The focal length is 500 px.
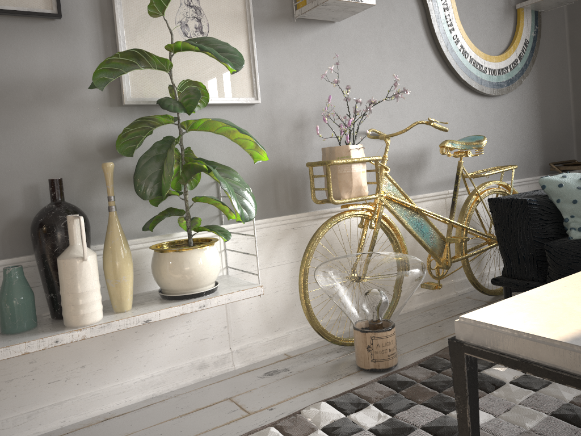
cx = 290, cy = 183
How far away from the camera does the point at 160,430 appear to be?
1622 millimetres

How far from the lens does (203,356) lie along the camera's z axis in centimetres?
202

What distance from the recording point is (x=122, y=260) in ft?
5.25

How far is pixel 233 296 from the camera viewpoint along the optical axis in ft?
5.77

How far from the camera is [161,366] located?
1.92 m

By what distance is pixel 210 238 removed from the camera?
73.1 inches

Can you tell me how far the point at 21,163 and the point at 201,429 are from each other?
3.46 ft

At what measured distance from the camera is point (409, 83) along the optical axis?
2695 mm

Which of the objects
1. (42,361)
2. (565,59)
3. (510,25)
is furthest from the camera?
(565,59)

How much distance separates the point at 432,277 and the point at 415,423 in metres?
1.12

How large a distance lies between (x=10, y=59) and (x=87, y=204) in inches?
21.2

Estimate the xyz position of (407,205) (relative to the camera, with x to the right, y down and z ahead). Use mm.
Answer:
(558, 105, 2392)

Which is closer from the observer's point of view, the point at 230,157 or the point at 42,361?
the point at 42,361

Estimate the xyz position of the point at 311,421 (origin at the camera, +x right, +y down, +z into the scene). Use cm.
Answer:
(6, 74, 157)

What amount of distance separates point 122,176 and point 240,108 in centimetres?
57

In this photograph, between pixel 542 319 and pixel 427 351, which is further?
pixel 427 351

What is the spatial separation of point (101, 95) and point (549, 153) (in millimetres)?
2931

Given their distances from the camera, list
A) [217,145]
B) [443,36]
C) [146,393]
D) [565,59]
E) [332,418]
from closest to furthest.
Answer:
[332,418]
[146,393]
[217,145]
[443,36]
[565,59]

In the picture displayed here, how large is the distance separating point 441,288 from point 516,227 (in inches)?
27.2

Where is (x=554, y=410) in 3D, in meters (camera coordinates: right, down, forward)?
(0.78, 0.67, 1.49)

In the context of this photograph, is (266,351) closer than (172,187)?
No

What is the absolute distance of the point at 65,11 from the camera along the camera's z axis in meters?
1.76

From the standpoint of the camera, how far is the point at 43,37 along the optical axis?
67.7 inches
